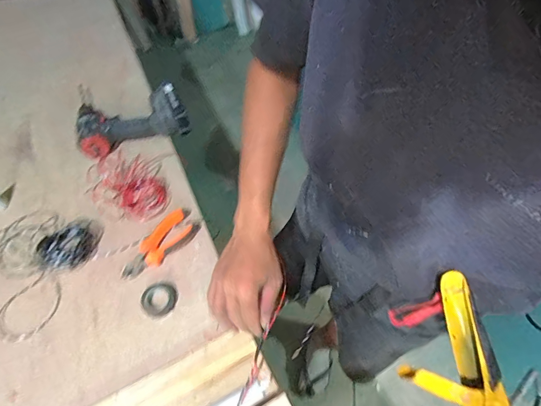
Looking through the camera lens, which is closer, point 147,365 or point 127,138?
point 147,365

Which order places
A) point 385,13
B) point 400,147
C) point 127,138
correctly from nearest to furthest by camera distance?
point 385,13
point 400,147
point 127,138

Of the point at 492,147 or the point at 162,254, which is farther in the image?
the point at 162,254

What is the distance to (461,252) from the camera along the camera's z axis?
0.326 metres

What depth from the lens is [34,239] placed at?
557 mm

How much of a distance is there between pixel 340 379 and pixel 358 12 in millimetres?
1347

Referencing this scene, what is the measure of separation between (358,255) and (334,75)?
9.86 inches

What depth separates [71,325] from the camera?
20.21 inches

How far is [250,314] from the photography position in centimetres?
42.6

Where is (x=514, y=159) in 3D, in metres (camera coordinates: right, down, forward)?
(0.154, -0.028, 0.221)

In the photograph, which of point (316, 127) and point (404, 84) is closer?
point (404, 84)

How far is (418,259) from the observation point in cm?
35.5

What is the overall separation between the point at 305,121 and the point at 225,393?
0.388 metres

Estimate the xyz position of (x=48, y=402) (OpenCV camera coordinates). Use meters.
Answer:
(-0.323, 0.289, 0.458)

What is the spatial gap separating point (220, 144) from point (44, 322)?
3.709ft

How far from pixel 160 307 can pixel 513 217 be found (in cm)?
48.0

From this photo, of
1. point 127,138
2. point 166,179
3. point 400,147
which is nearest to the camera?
point 400,147

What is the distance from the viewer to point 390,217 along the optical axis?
340 millimetres

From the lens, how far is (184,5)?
6.333ft

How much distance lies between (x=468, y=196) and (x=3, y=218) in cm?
75.7

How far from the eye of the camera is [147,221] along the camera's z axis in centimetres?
62.4

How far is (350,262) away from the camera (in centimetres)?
47.3

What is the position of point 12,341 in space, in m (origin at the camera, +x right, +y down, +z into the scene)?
(-0.411, 0.221, 0.498)
